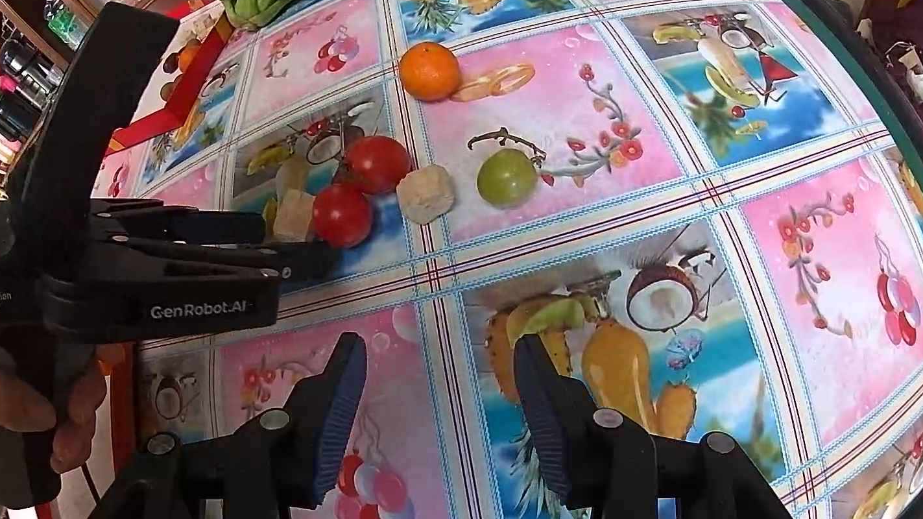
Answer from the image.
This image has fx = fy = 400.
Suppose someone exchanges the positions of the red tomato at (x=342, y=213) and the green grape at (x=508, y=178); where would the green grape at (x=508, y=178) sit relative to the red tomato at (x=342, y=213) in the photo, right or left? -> left
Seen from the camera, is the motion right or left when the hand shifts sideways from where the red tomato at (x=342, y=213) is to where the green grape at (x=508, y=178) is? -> right
